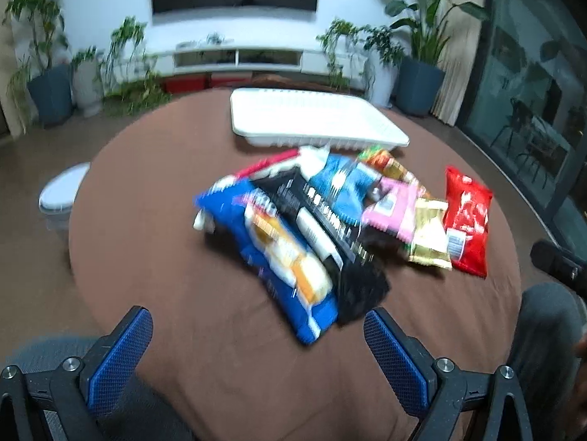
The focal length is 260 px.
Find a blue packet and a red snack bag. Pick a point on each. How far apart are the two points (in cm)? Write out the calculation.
Blue packet: at (292, 272), depth ≈ 16.7 cm
Red snack bag: at (465, 219), depth ≈ 20.4 cm
Difference across the image ≈ 20.0 cm
Depth difference = 20.4 − 16.7 = 3.7 cm
Straight-line distance = √(difference across the image² + depth difference²) = √(20.0² + 3.7²) = 20.3 cm
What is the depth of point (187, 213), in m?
0.23
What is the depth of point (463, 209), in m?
0.21
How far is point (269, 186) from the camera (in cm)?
20.4
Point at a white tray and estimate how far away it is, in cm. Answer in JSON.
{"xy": [280, 117], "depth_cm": 38.7}
